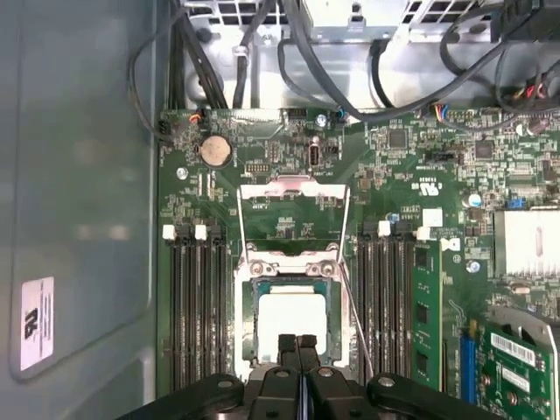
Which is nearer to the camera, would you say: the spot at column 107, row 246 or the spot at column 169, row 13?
the spot at column 107, row 246
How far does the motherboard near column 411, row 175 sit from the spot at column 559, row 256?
10.7 cm
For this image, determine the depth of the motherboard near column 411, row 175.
23.3 cm
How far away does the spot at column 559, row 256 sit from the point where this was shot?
22.1 cm
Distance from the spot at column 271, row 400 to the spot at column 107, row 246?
12.3 cm
